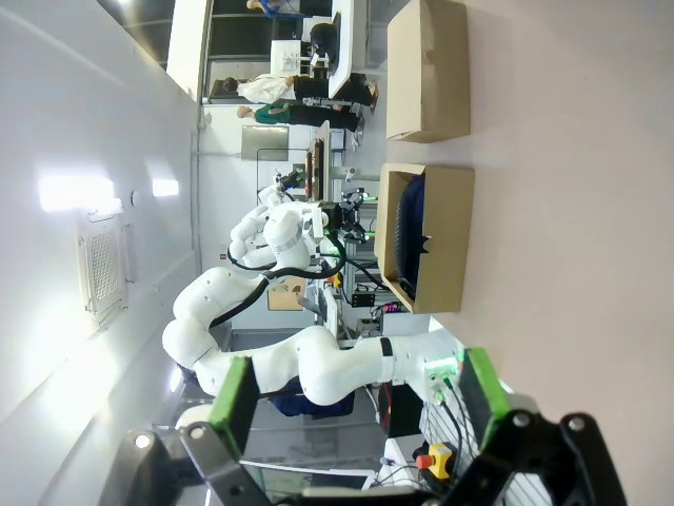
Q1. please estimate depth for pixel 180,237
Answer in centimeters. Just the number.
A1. 492.3

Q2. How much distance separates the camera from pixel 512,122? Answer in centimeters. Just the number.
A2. 44.7

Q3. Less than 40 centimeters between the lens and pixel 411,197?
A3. nope

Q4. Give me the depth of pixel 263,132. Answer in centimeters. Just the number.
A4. 573.6

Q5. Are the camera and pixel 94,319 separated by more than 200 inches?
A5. nope

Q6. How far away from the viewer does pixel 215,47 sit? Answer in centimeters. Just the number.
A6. 547.8

